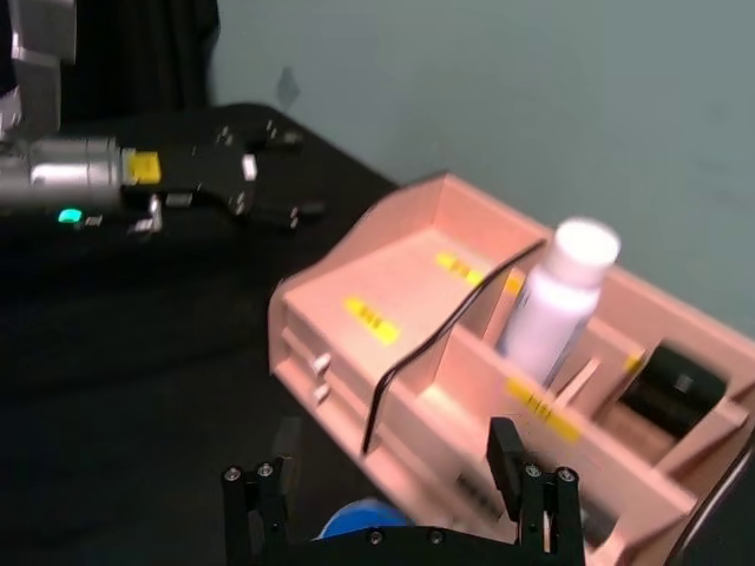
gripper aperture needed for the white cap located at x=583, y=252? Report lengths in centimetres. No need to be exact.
3 cm
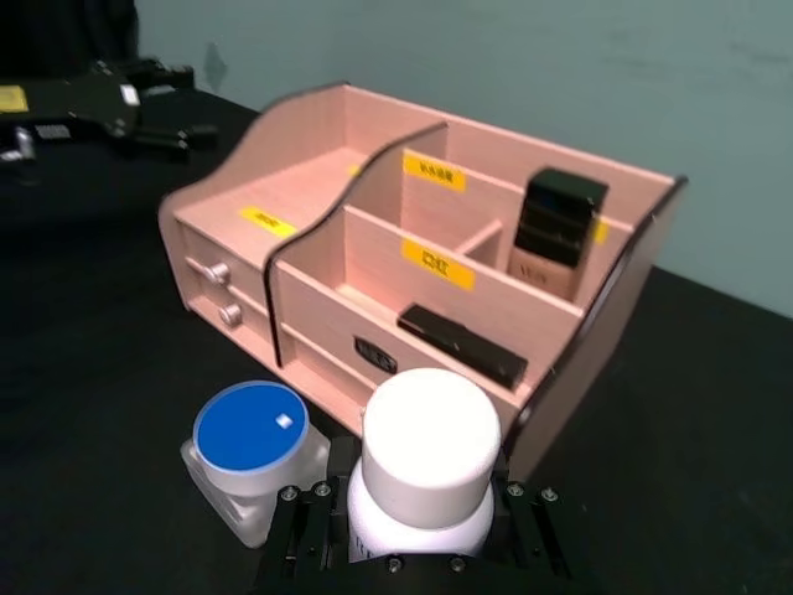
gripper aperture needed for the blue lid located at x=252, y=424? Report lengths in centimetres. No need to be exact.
5 cm
